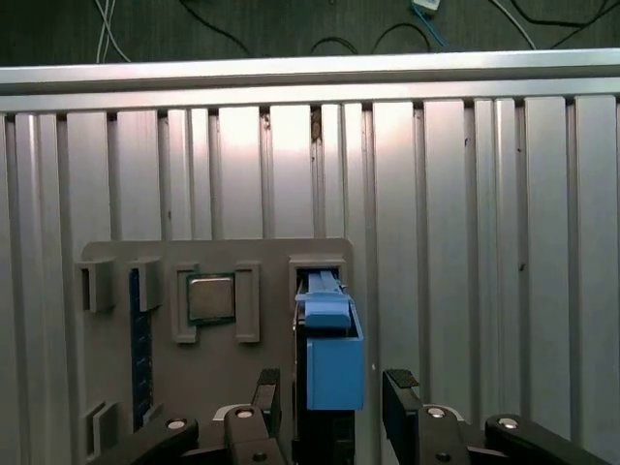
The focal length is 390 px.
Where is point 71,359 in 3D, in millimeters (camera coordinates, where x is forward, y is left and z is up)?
(302, 188, -98)

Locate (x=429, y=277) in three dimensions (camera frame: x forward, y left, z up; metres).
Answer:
(0.301, -0.096, -0.032)

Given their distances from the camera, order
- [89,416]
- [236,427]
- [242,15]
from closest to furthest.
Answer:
[236,427]
[89,416]
[242,15]

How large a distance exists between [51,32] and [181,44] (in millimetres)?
395

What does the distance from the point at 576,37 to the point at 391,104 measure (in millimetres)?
1218

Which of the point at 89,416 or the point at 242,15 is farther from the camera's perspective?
the point at 242,15

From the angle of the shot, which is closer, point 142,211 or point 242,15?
point 142,211

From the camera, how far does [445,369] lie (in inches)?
11.88

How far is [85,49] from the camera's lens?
1.14 metres

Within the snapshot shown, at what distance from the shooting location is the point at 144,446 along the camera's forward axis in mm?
95

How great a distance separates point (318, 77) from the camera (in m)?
0.30

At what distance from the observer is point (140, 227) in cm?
30.1

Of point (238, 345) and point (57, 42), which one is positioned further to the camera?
point (57, 42)

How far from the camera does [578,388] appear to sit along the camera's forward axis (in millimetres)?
303

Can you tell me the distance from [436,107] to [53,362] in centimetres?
36.4

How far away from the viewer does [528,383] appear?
0.30m

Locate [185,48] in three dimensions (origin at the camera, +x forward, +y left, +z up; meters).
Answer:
(1.129, 0.362, 0.557)

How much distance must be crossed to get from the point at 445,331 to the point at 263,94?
0.23 metres

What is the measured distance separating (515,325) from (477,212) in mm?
94

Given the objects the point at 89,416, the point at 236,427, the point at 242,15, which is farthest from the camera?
the point at 242,15

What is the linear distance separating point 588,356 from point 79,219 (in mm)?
417

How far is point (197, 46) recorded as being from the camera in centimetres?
112.8

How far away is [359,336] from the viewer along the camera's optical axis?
0.14 metres
